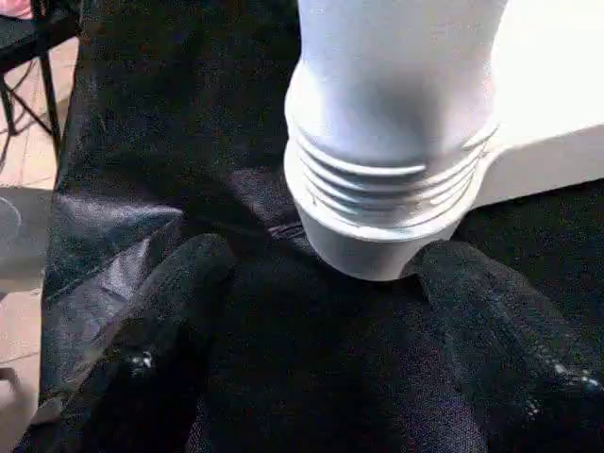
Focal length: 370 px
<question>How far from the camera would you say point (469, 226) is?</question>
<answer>16.1 cm</answer>
